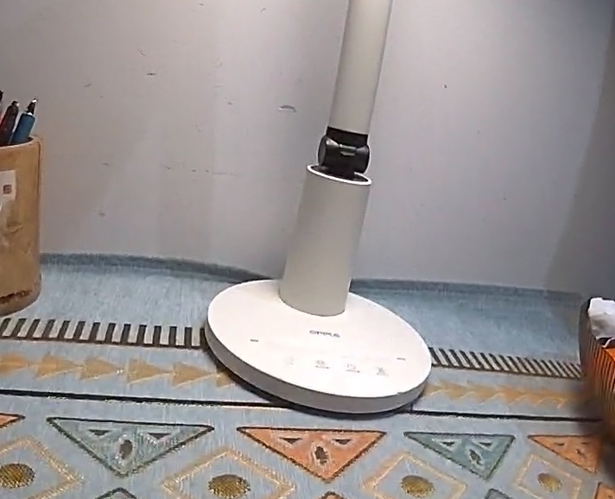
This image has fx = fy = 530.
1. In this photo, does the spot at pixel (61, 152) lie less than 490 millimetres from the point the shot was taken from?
yes
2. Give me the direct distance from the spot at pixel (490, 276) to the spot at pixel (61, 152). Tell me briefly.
Roughly 402 millimetres.
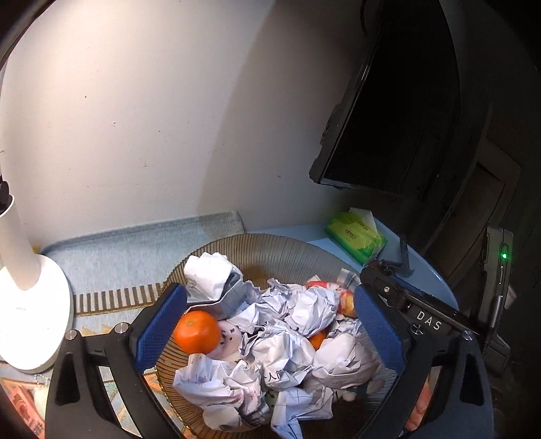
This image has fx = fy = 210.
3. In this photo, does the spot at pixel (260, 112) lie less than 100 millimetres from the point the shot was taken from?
no
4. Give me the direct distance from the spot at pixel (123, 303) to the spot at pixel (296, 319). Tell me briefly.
Roughly 193 millimetres.
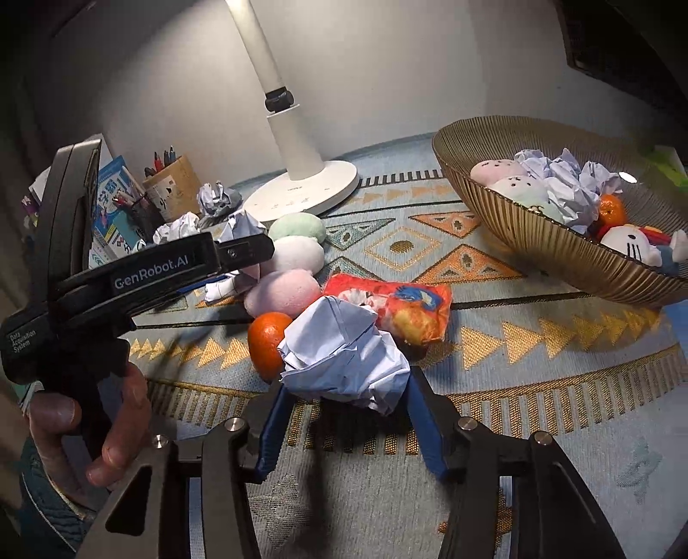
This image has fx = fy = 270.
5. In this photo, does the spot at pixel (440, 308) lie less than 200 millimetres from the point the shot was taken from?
yes
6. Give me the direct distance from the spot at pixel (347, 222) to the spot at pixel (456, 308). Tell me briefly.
Roughly 144 millimetres.
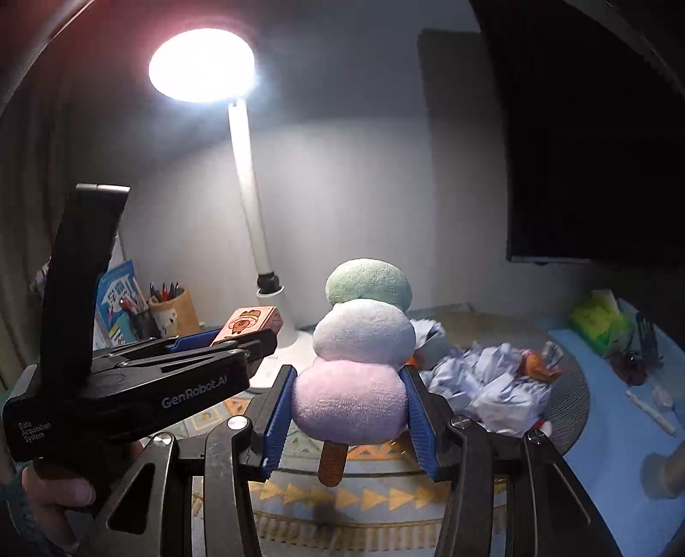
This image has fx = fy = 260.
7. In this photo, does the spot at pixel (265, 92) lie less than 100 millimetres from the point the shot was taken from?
no
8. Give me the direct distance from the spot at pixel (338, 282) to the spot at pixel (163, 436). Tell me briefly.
Roughly 117 millimetres.
